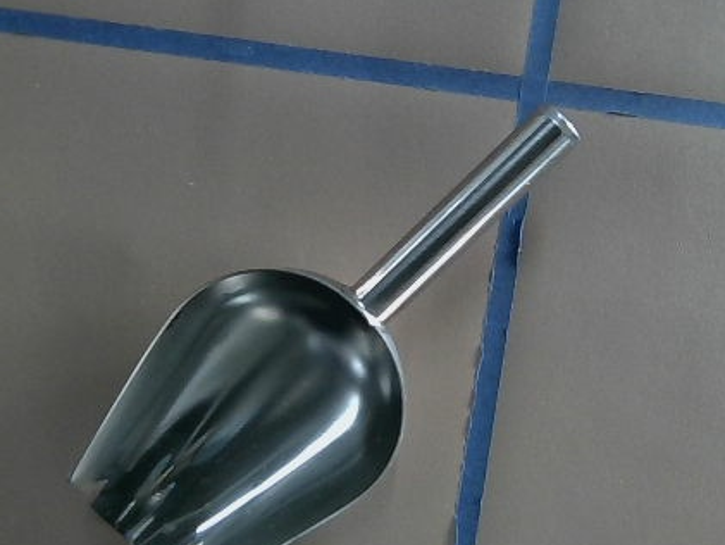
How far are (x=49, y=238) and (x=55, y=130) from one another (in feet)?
0.149

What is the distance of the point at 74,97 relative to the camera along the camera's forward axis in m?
0.340

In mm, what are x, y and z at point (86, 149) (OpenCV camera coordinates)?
(-115, -51, 339)

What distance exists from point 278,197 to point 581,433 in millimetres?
160

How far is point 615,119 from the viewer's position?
32.8 centimetres

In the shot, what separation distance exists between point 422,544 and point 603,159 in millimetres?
177

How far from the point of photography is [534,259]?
32.9cm

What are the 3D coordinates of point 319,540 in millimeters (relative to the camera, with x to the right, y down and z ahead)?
(-18, 114, 332)

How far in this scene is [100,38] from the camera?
0.340m

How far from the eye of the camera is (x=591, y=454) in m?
0.327

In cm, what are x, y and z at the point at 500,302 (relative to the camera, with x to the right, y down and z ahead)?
(5.7, 1.3, 32.9)

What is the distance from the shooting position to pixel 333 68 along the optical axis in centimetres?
33.4

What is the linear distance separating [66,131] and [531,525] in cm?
25.5

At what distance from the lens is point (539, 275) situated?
0.329 metres

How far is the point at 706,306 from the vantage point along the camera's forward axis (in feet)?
1.067

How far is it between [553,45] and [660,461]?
177 mm

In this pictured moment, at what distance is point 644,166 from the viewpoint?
327 millimetres

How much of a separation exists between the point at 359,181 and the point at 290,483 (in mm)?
125
